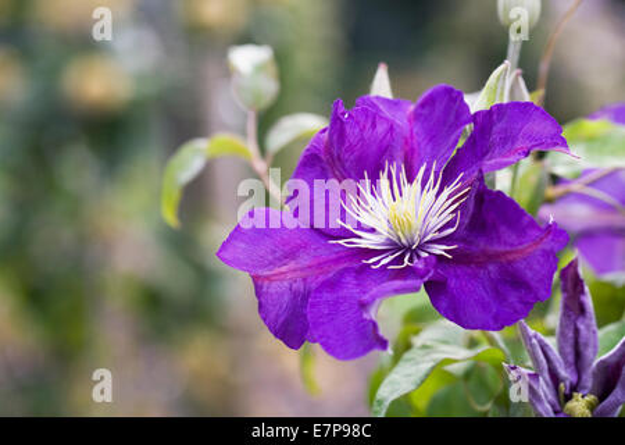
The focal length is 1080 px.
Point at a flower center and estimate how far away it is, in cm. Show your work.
Location: (404, 216)
Opposite edges: (332, 241), (465, 196)
Span in pixels = sqrt((465 - 332)**2 + (241 - 196)**2) = 140 px
Real span ~ 5.2 cm
Depth = focal length * real span / span in pixels = 1080 * 5.2 / 140 = 40.1 cm
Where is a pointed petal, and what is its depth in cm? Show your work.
Location: (284, 267)
Opposite edges: (256, 209), (309, 338)
Span in pixels = sqrt((309 - 256)**2 + (338 - 209)**2) = 139 px
Real span ~ 5.0 cm
Depth = focal length * real span / span in pixels = 1080 * 5.0 / 139 = 38.8 cm
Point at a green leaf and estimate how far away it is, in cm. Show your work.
Location: (427, 363)
Opposite edges: (372, 403), (496, 348)
Span in pixels = sqrt((496 - 372)**2 + (403 - 348)**2) = 136 px
Real span ~ 5.1 cm
Depth = focal length * real span / span in pixels = 1080 * 5.1 / 136 = 40.5 cm
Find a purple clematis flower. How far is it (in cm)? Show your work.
Location: (403, 224)
Opposite edges: (256, 285), (567, 152)
Span in pixels = sqrt((567 - 256)**2 + (285 - 152)**2) = 338 px
Real span ~ 12.1 cm
Depth = focal length * real span / span in pixels = 1080 * 12.1 / 338 = 38.7 cm
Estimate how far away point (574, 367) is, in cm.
39.6
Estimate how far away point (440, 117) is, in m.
0.39
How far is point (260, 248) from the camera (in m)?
0.39
